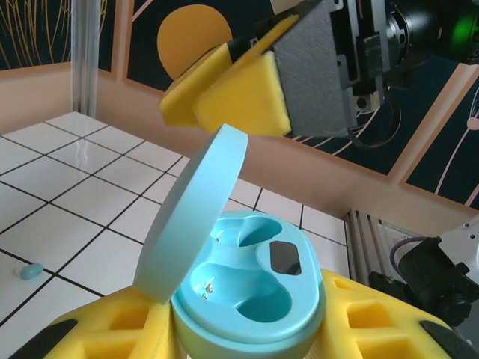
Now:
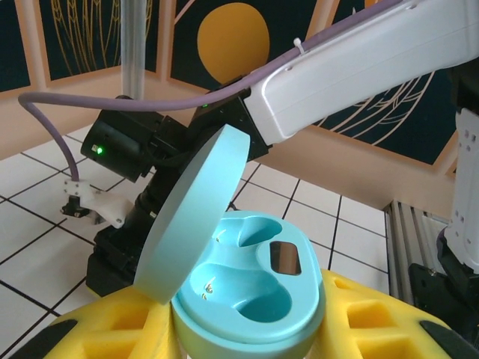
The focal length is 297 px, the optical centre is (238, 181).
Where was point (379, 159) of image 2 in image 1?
[339, 169]
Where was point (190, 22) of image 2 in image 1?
[150, 21]
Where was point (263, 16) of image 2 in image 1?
[226, 18]
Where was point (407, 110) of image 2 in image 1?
[365, 122]
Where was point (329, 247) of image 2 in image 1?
hidden
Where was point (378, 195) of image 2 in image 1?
[337, 204]
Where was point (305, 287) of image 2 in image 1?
on the gripper
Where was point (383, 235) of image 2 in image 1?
[344, 244]
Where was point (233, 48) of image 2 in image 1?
[195, 51]
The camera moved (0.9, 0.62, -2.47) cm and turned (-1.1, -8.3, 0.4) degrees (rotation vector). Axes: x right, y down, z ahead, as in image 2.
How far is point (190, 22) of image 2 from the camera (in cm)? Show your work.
Match in image 1: (150, 21)
Lens distortion: small
Without the rotation = (150, 21) rotated by (1.1, 8.3, -0.4) degrees = (193, 19)
Shift in x = 193 − 190 = 3 px, too small to triangulate
Depth ≈ 68.6 cm
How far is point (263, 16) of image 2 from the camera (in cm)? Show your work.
Match in image 1: (226, 18)
Lens distortion: small
Without the rotation = (226, 18) rotated by (1.1, 8.3, -0.4) degrees = (268, 10)
Shift in y = 10 − 16 = -6 px, too small to triangulate
Depth ≈ 62.7 cm
